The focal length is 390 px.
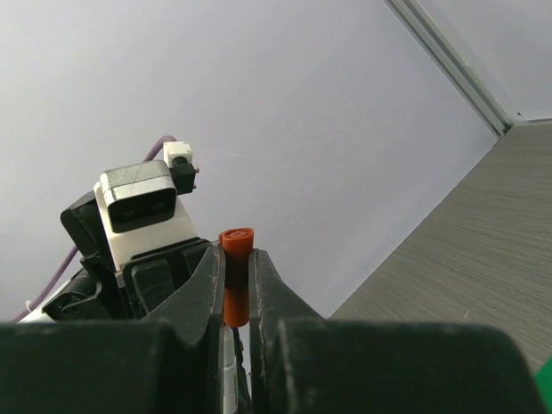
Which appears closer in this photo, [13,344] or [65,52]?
[13,344]

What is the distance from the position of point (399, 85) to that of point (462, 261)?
0.369 metres

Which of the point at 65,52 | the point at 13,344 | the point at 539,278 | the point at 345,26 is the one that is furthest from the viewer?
the point at 345,26

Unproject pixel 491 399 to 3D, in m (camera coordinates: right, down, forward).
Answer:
(0.017, 0.015, 0.032)

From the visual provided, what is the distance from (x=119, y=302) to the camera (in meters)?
0.331

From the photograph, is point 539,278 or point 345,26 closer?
point 539,278

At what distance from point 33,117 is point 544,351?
80.9 centimetres

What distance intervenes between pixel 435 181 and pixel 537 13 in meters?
0.333

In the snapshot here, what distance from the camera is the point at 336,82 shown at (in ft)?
2.477

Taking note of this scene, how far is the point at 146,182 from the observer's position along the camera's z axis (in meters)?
0.217

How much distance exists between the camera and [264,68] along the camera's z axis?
721 millimetres

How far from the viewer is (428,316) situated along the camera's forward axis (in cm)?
57.6

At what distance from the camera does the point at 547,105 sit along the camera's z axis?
712mm

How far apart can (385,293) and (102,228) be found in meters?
0.526

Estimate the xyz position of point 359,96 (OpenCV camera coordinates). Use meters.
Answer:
(0.161, -0.215, 0.768)

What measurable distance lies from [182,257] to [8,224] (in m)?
0.609

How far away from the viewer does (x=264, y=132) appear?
739 mm

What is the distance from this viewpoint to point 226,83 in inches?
27.98

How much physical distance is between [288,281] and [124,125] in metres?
0.441

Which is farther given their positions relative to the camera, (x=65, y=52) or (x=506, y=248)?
(x=65, y=52)

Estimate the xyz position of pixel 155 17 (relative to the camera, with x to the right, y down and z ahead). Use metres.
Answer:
(-0.214, -0.337, 0.668)

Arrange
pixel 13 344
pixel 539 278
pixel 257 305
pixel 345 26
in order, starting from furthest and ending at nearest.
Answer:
pixel 345 26 → pixel 539 278 → pixel 257 305 → pixel 13 344

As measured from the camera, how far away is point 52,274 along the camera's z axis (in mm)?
696
